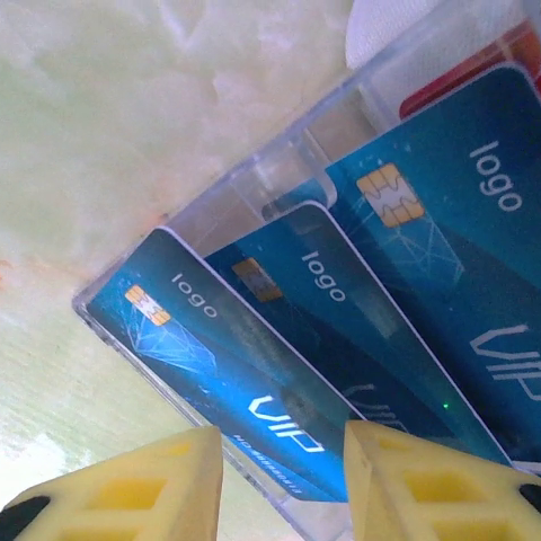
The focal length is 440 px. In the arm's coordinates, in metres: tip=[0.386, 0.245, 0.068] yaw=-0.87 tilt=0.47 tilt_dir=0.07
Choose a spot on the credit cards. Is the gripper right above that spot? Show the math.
Credit cards: at (441, 258)
Where the gripper would land: (273, 429)
Gap right in the image: about 0.026 m
Gap up in the image: about 0.038 m
Image right, in the arm's axes = (cos(yaw), sin(yaw)) = (cos(-0.87), sin(-0.87)) = (0.645, -0.764)
Image up, in the arm's axes = (-sin(yaw), cos(yaw)) = (0.764, 0.645)
Move = gap right * image right + gap up * image up = 0.026 * (0.645, -0.764) + 0.038 * (0.764, 0.645) = (0.046, 0.005) m
Goal = tip + move = (0.386, 0.245) + (0.046, 0.005) = (0.432, 0.250) m
Distance to move = sqrt(0.046^2 + 0.005^2) = 0.046 m
Lined up (within 0.02 m)? 0.046 >= 0.02, so no
